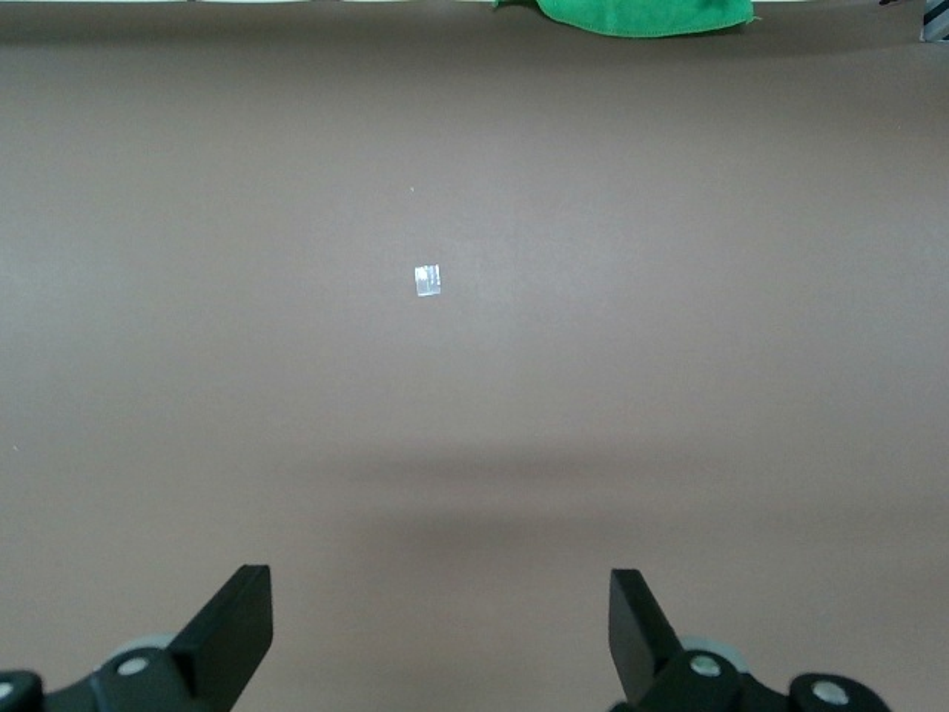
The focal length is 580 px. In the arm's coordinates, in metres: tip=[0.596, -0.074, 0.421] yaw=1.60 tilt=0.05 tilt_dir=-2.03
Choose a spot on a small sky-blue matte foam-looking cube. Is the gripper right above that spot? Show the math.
Small sky-blue matte foam-looking cube: at (426, 275)
Going straight down, the gripper lands at: (486, 395)
Error right in the image ~ -0.058 m
Error up in the image ~ 0.123 m
Image right, in the arm's axes = (cos(yaw), sin(yaw)) = (cos(1.60), sin(1.60)) = (-0.029, 1.000)
Image up, in the arm's axes = (-sin(yaw), cos(yaw)) = (-1.000, -0.029)
Move = error right * image right + error up * image up = -0.058 * (-0.029, 1.000) + 0.123 * (-1.000, -0.029) = (-0.121, -0.062) m
New position = tip + move = (0.596, -0.074) + (-0.121, -0.062) = (0.475, -0.136) m
Length of the move = sqrt((-0.121)**2 + (-0.062)**2) = 0.136 m
Lined up (within 0.02 m)? 0.136 >= 0.02, so no
